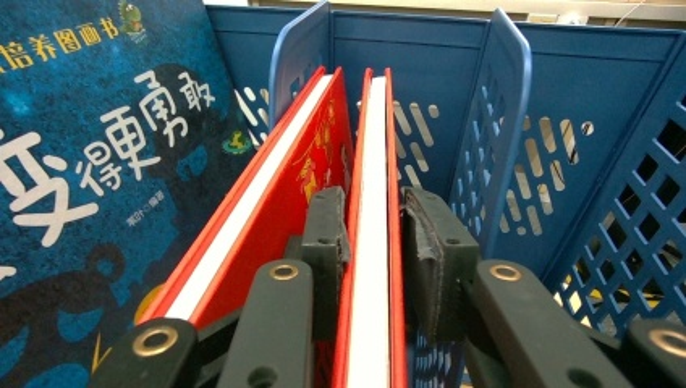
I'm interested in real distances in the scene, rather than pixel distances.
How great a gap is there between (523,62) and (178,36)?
0.154 meters

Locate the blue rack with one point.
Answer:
(500,104)

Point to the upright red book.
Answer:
(371, 210)

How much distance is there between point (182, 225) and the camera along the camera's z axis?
0.174 m

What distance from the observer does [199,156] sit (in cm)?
18.6

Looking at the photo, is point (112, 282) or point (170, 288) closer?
point (170, 288)

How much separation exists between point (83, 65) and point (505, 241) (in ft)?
0.830

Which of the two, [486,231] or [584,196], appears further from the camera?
[584,196]

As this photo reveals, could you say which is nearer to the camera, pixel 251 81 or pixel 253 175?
pixel 253 175

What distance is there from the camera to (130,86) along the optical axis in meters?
0.145

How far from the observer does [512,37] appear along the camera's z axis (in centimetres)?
12.6

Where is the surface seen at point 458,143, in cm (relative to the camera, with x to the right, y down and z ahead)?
(7.0, -3.0, 20.9)

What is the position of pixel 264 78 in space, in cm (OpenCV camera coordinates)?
(-4.7, -7.0, 21.2)

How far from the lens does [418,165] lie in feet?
0.742

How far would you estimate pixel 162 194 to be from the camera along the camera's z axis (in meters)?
0.162

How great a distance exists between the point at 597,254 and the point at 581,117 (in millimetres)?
78

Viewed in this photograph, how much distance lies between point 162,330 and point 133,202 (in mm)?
113

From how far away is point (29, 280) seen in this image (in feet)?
0.367

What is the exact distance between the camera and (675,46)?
0.157m
